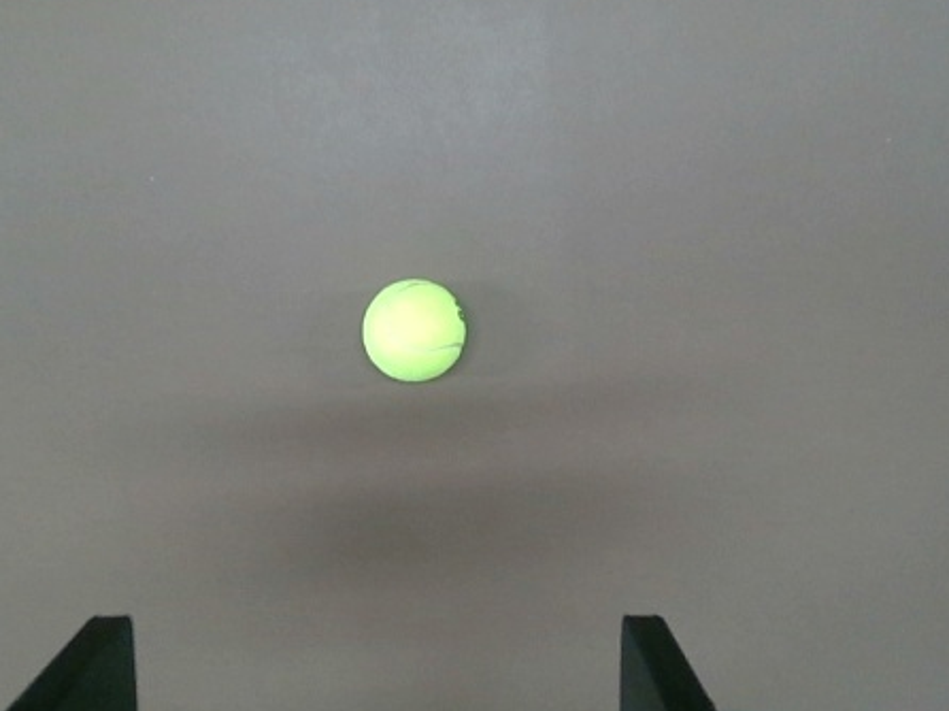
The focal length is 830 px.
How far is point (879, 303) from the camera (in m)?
0.556
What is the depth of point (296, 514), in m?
0.583
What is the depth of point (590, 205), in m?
0.551
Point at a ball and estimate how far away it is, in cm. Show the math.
Position in the image: (413, 331)
Opposite edges: (362, 331), (467, 331)
Span in pixels = 467 - 362 = 105 px
Actual span: about 6.7 cm
Distance = focal length * actual span / span in pixels = 830 * 6.7 / 105 = 53.0 cm
